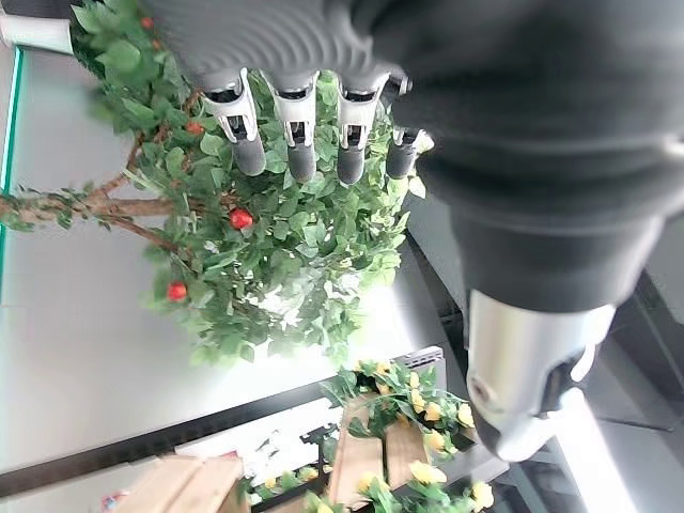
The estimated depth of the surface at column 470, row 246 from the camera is 7cm.
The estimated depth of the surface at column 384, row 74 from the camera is 7cm.
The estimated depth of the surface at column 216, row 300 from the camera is 101cm.
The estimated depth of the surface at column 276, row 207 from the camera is 83cm.
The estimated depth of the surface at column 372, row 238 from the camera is 92cm.
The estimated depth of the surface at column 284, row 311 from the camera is 99cm.
